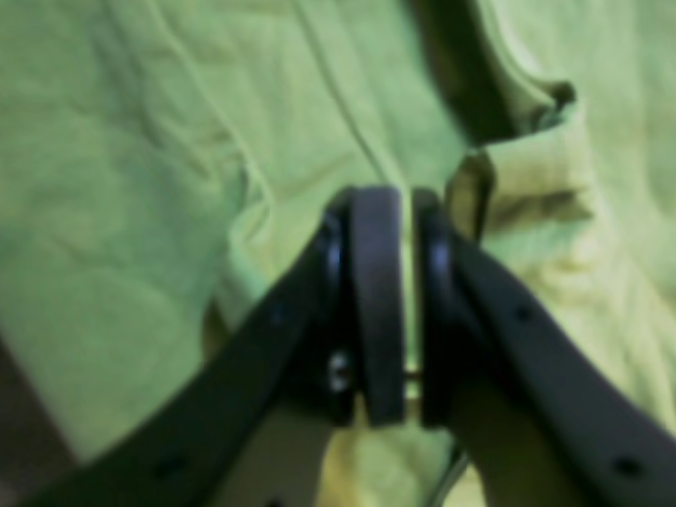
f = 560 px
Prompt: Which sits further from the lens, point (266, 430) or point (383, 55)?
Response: point (383, 55)

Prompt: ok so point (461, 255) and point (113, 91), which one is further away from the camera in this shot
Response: point (113, 91)

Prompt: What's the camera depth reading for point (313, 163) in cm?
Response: 15.0 centimeters

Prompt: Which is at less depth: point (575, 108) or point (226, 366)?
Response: point (226, 366)

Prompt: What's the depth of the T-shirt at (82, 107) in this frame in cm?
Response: 15.3 centimeters

